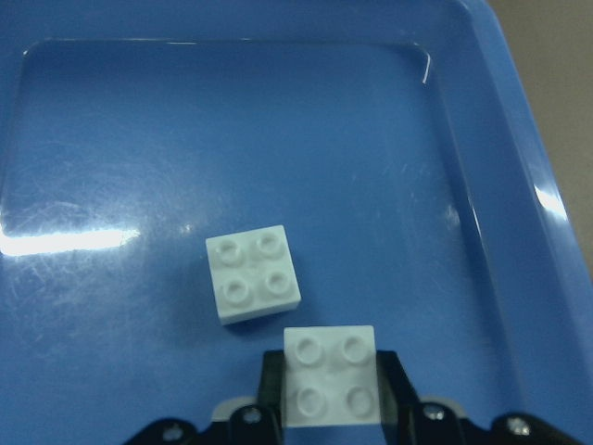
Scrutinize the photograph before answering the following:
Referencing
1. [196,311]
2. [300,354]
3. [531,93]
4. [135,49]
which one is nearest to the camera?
[300,354]

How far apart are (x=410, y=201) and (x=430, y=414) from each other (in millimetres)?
116

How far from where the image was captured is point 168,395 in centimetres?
16.5

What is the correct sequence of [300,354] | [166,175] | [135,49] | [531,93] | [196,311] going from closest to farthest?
1. [300,354]
2. [196,311]
3. [166,175]
4. [135,49]
5. [531,93]

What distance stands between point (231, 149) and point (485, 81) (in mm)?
128

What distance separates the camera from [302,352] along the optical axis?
146 mm

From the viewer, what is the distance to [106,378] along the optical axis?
165 millimetres

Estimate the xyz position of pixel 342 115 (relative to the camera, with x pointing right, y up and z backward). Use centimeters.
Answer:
(2.3, 5.6, -22.4)

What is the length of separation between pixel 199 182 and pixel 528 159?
0.483ft

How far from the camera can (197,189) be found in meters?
0.20

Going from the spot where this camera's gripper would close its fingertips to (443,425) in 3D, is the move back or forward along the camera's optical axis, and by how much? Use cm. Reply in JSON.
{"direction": "back", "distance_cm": 5.3}

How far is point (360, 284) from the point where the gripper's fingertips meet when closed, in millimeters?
46

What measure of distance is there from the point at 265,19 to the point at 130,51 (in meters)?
0.07

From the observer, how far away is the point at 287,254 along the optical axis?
170mm

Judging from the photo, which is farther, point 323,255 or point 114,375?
point 323,255

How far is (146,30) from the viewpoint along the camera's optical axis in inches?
8.81

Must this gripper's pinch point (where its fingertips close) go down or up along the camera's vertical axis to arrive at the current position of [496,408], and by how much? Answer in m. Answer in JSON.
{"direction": "down", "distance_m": 0.019}

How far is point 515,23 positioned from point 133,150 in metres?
0.24

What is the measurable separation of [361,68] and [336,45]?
0.065 ft

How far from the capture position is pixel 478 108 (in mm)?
212

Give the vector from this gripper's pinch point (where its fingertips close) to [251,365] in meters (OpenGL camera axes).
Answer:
(-0.030, 0.001, -0.012)

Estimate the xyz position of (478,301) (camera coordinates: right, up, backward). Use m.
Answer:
(0.080, -0.035, -0.193)

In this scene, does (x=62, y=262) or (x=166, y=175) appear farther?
(x=166, y=175)

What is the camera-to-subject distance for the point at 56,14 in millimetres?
211

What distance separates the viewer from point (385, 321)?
18.5 centimetres

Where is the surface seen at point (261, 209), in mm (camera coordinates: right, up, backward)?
(-17, 6, -199)

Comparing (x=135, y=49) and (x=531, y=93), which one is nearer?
(x=135, y=49)
